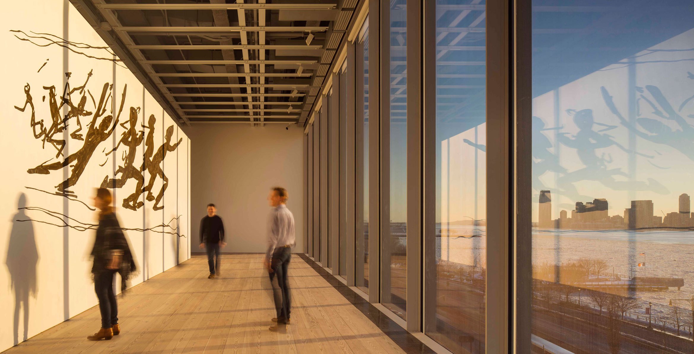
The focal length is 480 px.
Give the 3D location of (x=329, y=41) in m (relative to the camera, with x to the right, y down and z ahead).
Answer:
(-0.35, -2.67, 9.48)

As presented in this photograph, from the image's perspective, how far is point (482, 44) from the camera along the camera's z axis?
12.0ft

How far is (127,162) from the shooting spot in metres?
8.30

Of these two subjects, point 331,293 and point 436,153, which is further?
point 331,293

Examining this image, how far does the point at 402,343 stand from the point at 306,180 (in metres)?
13.3

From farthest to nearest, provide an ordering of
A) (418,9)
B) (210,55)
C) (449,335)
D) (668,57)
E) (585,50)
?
1. (210,55)
2. (418,9)
3. (449,335)
4. (585,50)
5. (668,57)

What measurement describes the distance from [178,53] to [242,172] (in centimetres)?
634

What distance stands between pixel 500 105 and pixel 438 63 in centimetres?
158

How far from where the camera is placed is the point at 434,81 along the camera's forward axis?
15.3 feet

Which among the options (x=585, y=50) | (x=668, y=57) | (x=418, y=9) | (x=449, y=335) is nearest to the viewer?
(x=668, y=57)

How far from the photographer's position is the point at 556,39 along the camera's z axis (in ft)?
8.38

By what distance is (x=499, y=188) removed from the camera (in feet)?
10.1

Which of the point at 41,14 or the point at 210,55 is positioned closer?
the point at 41,14

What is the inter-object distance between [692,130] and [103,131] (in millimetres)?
7146

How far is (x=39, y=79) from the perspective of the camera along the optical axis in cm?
514

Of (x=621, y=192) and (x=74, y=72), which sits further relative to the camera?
(x=74, y=72)

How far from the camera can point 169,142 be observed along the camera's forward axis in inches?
459

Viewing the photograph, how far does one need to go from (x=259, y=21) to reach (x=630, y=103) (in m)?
7.50

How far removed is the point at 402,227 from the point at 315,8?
14.0ft

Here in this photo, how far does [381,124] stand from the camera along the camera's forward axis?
664 cm

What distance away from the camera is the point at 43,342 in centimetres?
477

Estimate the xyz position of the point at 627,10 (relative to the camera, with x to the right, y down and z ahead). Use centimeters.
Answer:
(123, -73, 211)

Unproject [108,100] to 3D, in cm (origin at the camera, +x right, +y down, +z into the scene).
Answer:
(-359, -116, 723)
